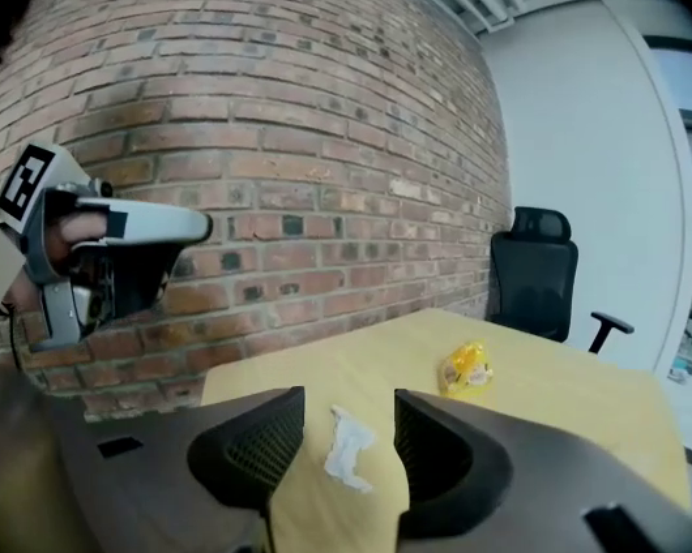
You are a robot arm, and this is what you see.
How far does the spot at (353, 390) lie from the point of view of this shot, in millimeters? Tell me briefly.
In this image, the depth of the spot at (353, 390) is roughly 251mm.

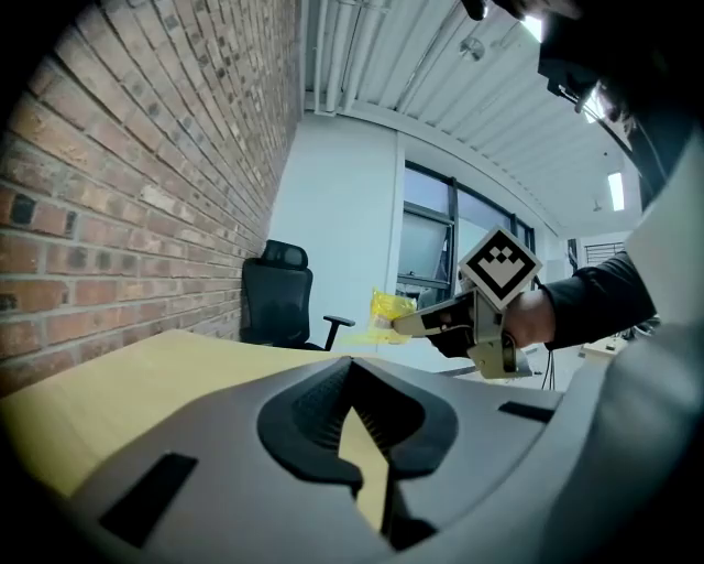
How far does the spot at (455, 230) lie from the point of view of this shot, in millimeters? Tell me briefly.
In this image, the depth of the spot at (455, 230) is roughly 1947mm.

